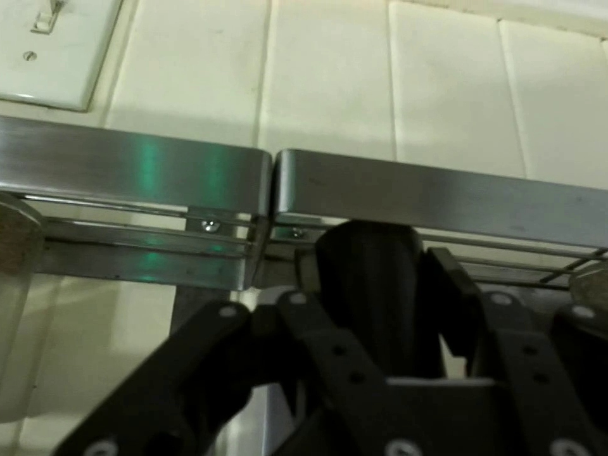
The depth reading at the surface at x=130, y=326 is 20.5 cm.
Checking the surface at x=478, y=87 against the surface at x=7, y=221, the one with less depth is the surface at x=7, y=221.
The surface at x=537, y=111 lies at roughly 31.1 cm from the camera.
